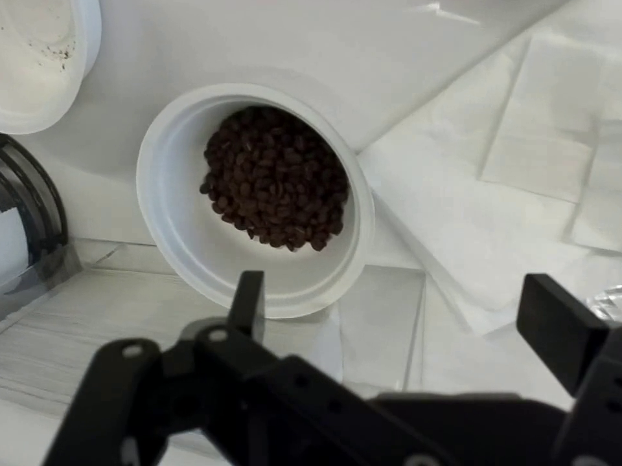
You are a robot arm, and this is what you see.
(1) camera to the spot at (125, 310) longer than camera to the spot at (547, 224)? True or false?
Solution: true
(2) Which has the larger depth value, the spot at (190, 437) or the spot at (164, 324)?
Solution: spot at (164, 324)
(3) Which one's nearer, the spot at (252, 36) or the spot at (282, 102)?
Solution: spot at (282, 102)
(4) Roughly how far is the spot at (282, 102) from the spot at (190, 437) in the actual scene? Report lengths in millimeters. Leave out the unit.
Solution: 180
